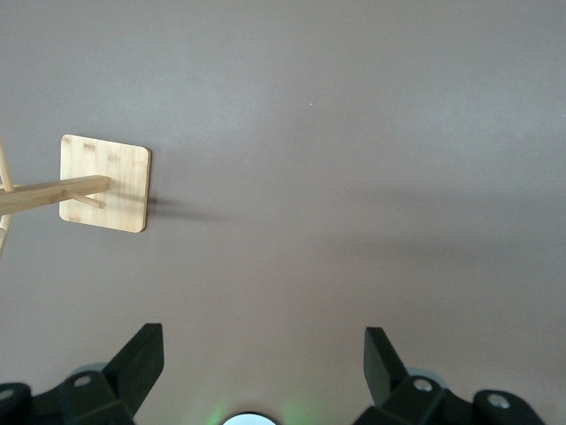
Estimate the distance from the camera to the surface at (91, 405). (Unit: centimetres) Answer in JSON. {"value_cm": 9}
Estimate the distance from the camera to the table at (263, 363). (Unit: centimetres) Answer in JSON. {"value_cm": 69}
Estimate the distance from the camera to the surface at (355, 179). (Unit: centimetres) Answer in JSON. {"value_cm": 62}
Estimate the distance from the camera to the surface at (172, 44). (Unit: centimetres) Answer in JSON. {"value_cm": 58}
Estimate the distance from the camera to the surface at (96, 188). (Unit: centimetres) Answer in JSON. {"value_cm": 58}
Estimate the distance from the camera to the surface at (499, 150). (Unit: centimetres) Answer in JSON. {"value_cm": 60}
